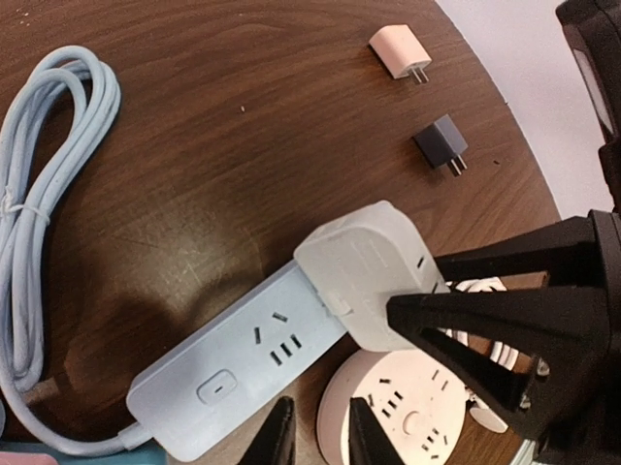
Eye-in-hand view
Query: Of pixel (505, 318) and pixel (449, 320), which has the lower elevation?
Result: It's pixel (449, 320).
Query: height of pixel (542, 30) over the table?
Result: Its height is 3.8 inches.
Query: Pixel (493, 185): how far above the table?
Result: Its height is 0.0 inches.
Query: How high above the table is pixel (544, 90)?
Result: It's 2.1 inches up.
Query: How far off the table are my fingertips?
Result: The tips are 3.2 inches up.
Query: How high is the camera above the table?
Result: It's 6.8 inches up.
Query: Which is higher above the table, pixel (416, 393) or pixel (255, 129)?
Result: Pixel (416, 393) is higher.
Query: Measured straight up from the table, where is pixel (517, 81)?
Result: It's 1.1 inches up.
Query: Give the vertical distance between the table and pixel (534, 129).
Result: It's 0.6 inches up.
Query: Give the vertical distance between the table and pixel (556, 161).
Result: Its height is 0.9 inches.
